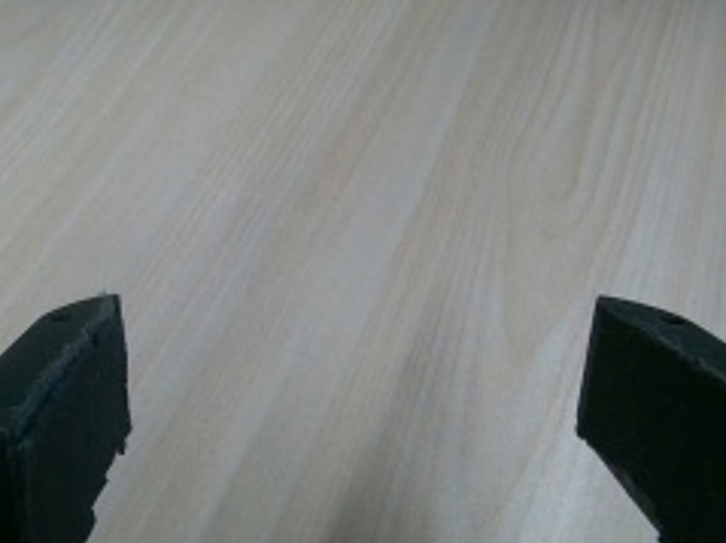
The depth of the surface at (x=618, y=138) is 21.0 cm.
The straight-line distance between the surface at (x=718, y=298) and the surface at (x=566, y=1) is 12.1 cm.
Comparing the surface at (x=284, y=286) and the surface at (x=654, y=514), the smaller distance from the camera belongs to the surface at (x=654, y=514).
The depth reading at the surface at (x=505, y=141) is 20.2 cm.
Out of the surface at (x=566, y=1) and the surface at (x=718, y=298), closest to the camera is the surface at (x=718, y=298).
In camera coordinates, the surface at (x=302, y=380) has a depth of 15.1 cm.
